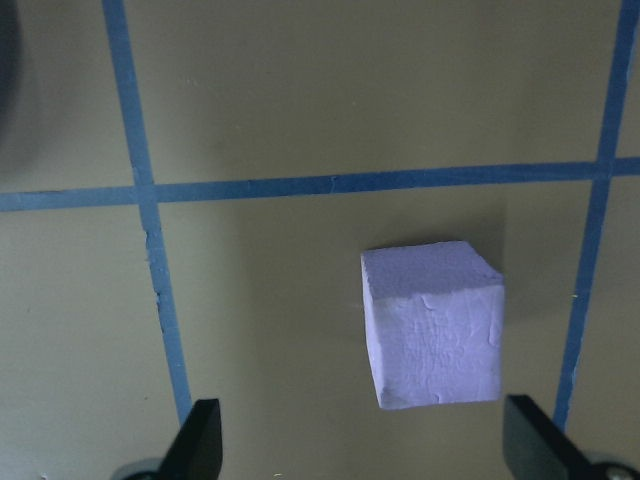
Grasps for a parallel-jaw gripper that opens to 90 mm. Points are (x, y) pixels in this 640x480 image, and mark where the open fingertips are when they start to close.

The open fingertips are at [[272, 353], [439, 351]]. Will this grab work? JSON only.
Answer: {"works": false, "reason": "finger_hits_object"}

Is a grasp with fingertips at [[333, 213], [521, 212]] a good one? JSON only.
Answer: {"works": false, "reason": "misses"}

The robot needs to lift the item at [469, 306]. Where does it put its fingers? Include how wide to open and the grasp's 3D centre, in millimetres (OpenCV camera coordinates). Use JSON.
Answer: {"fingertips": [[347, 345], [506, 284]], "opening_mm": 86, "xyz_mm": [51, 40, 235]}

